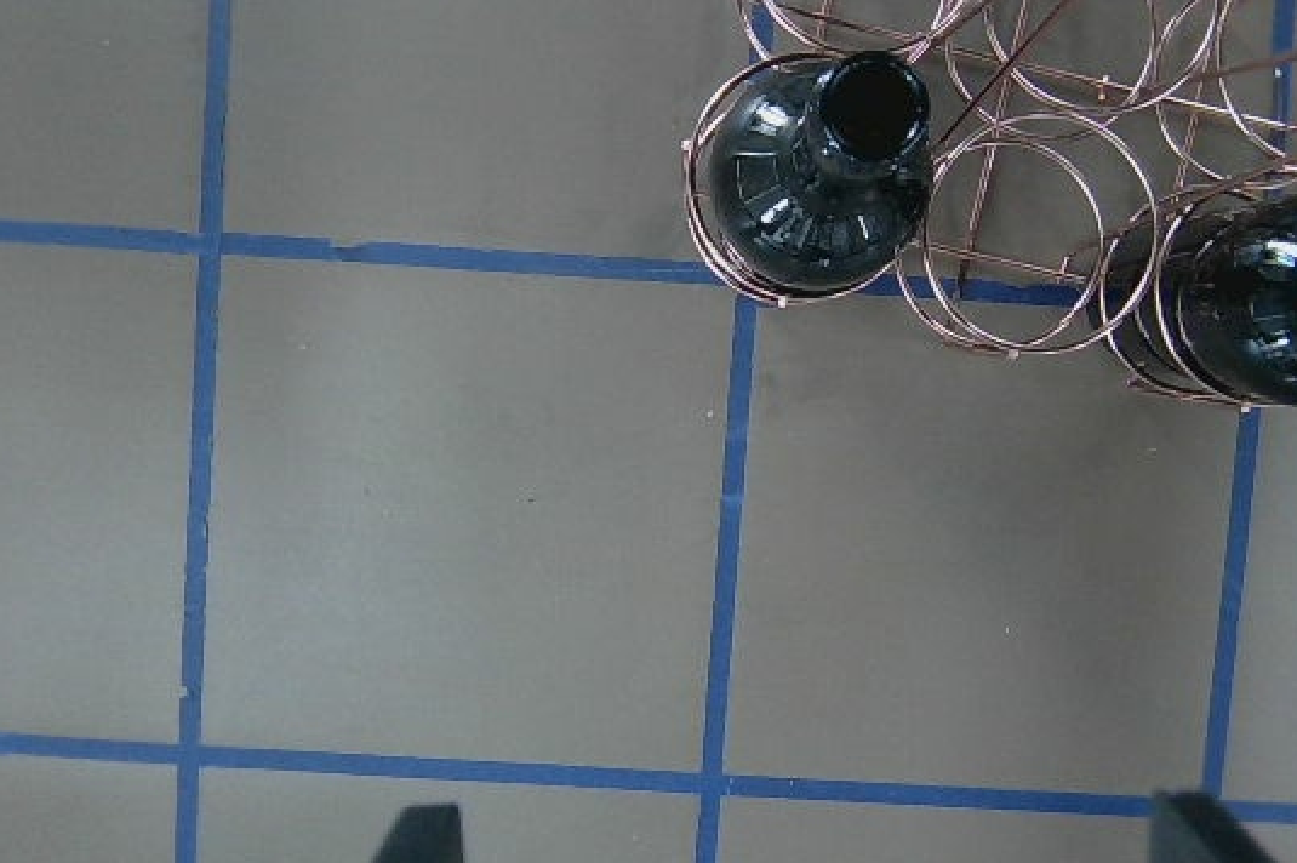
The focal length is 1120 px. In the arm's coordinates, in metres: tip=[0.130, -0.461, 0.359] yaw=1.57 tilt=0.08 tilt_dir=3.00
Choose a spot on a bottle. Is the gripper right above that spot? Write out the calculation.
Bottle: at (820, 158)
Spot straight below the gripper: (736, 521)
Gap right in the picture ≈ 0.016 m
Gap up in the picture ≈ 0.117 m
Picture right, in the arm's axes = (cos(yaw), sin(yaw)) = (cos(1.57), sin(1.57)) = (0.001, 1.000)
Picture up, in the arm's axes = (-sin(yaw), cos(yaw)) = (-1.000, 0.001)
Move = gap right * picture right + gap up * picture up = 0.016 * (0.001, 1.000) + 0.117 * (-1.000, 0.001) = (-0.117, 0.016) m
New position = tip + move = (0.130, -0.461) + (-0.117, 0.016) = (0.013, -0.445) m
Distance to move = sqrt((-0.117)^2 + 0.016^2) = 0.118 m
Lined up (within 0.02 m)? 0.118 >= 0.02, so no
